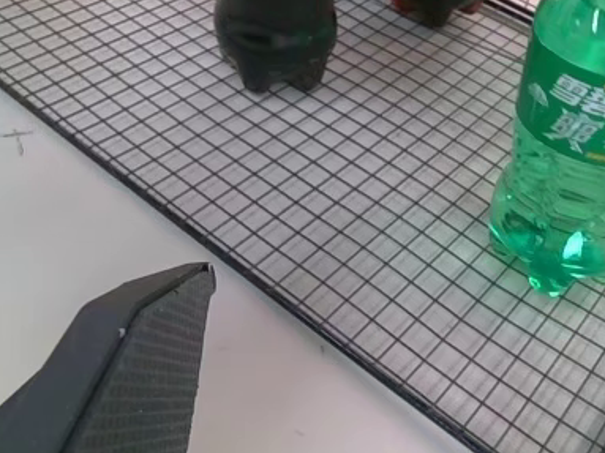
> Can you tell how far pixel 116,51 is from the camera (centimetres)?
35.9 centimetres
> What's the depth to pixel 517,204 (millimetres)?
230 millimetres
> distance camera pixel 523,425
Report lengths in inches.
8.5 inches
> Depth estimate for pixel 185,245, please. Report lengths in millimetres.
268 millimetres
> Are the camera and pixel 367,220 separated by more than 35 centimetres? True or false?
False
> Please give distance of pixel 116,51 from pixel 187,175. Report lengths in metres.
0.109 metres
